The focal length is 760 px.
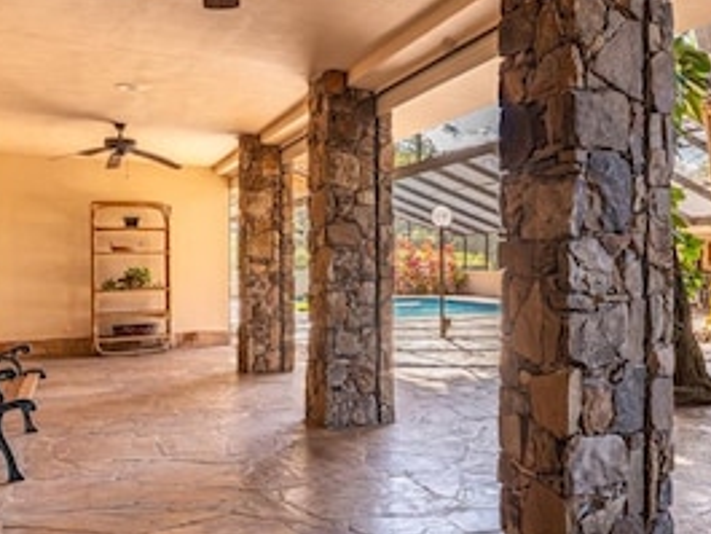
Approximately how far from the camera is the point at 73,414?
6.17m

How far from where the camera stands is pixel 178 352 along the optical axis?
9938 millimetres

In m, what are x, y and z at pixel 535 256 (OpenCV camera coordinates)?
(0.68, -0.04, 2.76)

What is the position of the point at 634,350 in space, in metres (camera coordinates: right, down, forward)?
(1.03, 0.31, 2.65)

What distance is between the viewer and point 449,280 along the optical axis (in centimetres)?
1920

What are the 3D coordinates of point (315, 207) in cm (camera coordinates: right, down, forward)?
(-23, -40, 538)

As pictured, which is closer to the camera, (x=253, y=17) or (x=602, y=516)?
(x=602, y=516)

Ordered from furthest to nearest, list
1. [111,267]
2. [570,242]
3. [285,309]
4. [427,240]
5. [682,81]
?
[427,240] > [111,267] > [285,309] > [682,81] > [570,242]

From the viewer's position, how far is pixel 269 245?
7.77 metres

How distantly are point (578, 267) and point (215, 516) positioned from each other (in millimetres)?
2075

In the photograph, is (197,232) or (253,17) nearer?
(253,17)

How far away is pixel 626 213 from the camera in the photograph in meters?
2.63

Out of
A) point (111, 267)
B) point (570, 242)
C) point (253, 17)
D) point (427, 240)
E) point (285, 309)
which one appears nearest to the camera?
point (570, 242)

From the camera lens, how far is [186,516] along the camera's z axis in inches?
144

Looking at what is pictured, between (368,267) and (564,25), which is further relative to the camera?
(368,267)

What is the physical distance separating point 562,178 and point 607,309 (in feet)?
1.63

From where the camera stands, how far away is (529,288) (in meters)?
2.78

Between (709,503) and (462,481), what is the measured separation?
1245 millimetres

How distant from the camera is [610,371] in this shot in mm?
2622

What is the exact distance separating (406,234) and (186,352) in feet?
35.6

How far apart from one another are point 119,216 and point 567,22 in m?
8.49

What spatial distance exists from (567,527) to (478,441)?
7.26 feet

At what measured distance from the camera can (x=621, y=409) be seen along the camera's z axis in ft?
8.65
